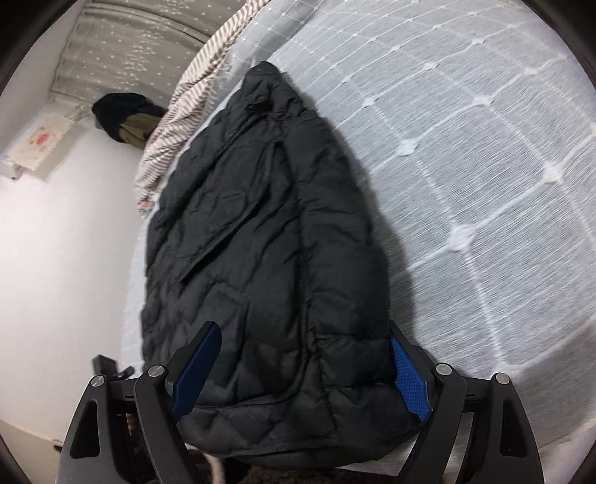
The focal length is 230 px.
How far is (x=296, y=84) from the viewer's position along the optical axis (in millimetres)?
285

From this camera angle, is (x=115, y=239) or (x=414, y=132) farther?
(x=115, y=239)

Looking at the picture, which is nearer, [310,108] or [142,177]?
[310,108]

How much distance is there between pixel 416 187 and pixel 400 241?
0.038 metres

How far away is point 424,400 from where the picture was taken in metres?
0.061

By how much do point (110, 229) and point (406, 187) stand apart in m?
1.942

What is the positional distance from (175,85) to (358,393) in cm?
252.0

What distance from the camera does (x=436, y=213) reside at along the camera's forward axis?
11.5cm

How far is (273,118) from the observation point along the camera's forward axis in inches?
9.22

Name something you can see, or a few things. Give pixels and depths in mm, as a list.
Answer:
- white gridded bedspread (484,156): 95 mm

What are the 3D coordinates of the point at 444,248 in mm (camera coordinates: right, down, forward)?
(80, -9, 109)

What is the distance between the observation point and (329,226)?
125 millimetres

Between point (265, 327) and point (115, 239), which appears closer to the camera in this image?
point (265, 327)

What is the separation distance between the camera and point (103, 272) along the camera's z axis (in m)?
1.198

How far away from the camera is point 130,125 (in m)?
1.446

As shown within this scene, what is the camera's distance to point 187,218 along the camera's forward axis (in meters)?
0.386

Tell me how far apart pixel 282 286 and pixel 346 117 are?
0.561 ft

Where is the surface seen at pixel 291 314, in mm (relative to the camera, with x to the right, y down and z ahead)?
(-4, 26, 119)
